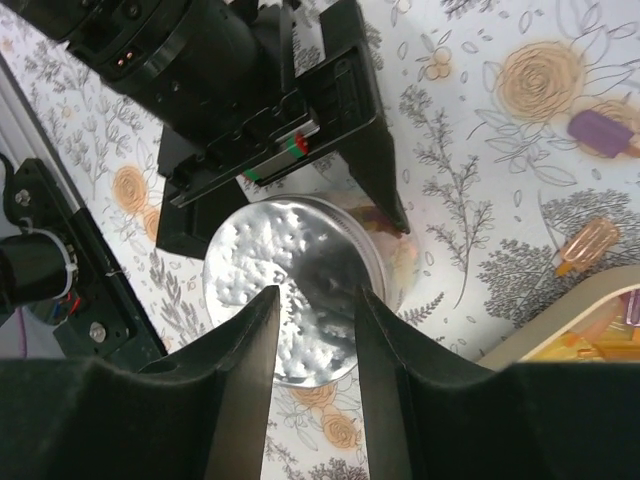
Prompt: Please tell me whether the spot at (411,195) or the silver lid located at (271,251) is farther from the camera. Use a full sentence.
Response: Of the spot at (411,195) and the silver lid located at (271,251), the one with the larger depth is the spot at (411,195).

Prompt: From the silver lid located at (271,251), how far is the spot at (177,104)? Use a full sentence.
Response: The segment joining the silver lid located at (271,251) and the spot at (177,104) has a length of 7.0 cm.

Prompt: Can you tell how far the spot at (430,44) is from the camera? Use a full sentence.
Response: The range from the camera to the spot at (430,44) is 21.8 cm.

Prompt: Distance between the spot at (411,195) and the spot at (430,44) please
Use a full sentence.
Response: The direct distance between the spot at (411,195) and the spot at (430,44) works out to 8.5 cm.

